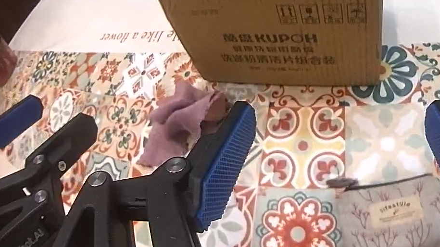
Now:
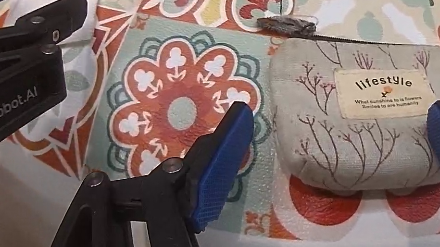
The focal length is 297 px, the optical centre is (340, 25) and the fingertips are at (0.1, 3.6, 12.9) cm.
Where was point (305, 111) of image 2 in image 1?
[354, 229]
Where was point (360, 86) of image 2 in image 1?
[382, 210]
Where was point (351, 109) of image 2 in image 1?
[377, 224]
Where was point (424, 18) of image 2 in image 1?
[425, 154]
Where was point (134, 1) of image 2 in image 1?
[254, 179]
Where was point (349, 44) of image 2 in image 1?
[376, 187]
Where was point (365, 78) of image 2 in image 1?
[384, 205]
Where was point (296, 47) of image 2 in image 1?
[348, 196]
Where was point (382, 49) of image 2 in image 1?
[394, 186]
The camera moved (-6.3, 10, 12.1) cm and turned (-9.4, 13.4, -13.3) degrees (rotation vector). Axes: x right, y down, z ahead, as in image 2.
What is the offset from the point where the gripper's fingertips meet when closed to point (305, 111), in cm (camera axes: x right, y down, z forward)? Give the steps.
Same point in image 1: (354, 229)
Lens distortion: too large to triangulate
Estimated depth ≈ 11.4 cm
Right of the camera = (x - centre x) · depth / focal length = (305 - 340) · 11.4 / 297 = -1.3 cm
Down from the camera = (y - centre y) · depth / focal length = (111 - 25) · 11.4 / 297 = 3.3 cm
From the fingertips = (right, down, depth) - fingertips = (-1.3, 3.3, 11.4) - (0.1, 3.6, 12.9) = (-1.4, -0.3, -1.5) cm
Between the fingers? yes
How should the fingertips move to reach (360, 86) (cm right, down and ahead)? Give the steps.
Same point in image 1: (382, 210)
Lens distortion: large, but it has little effect on this depth
Without the rotation = (382, 210) rotated by (9.4, -13.4, 13.3) degrees = (277, 146)
Disparity in x = 277 - 360 = -83 px
Pixels from centre = 277 - 340 = -63 px
Depth = (focal length · move right - pixels from centre · move ahead) / disparity = (297 · (-6.3) - (-63) · 12.1) / (-83) = (-1871.1 - (-762.3)) / (-83) = -1108.8 / (-83) = 13.4 cm
Right of the camera = (x - centre x) · depth / focal length = (360 - 340) · 13.4 / 297 = 0.9 cm
Down from the camera = (y - centre y) · depth / focal length = (86 - 25) · 13.4 / 297 = 2.8 cm
From the fingertips = (right, down, depth) - fingertips = (0.9, 2.8, 13.4) - (0.1, 3.6, 12.9) = (0.8, -0.8, 0.5) cm
Between the fingers? maybe
